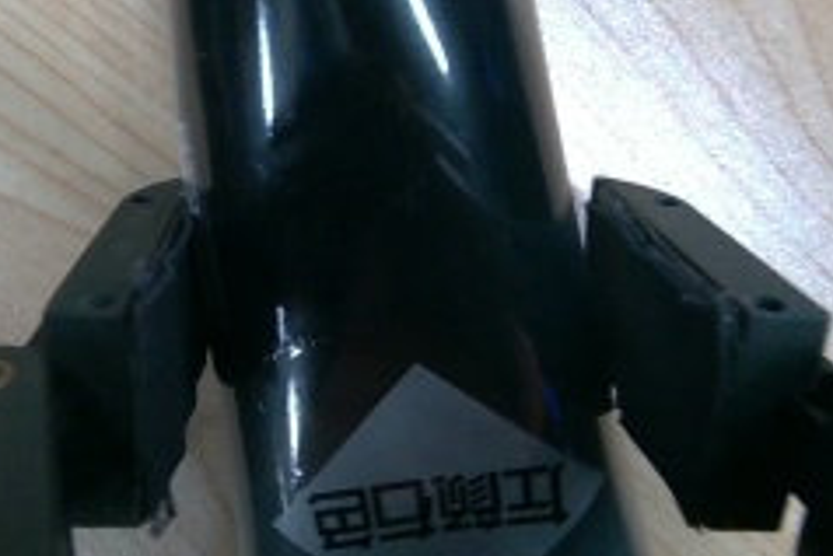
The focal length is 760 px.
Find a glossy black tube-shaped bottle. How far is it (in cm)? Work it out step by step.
Location: (390, 250)
Endpoints: (205, 222), (561, 161)
Apparent size = √((561 - 205)² + (222 - 161)²) = 361 px
Real size ≈ 3.8 cm
Distance from the camera = focal length × real size / apparent size = 760 × 3.8 / 361 = 8.0 cm
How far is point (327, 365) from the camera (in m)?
0.077
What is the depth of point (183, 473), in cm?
11.0
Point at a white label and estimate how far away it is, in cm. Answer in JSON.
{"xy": [442, 498], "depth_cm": 7.7}
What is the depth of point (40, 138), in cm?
10.7
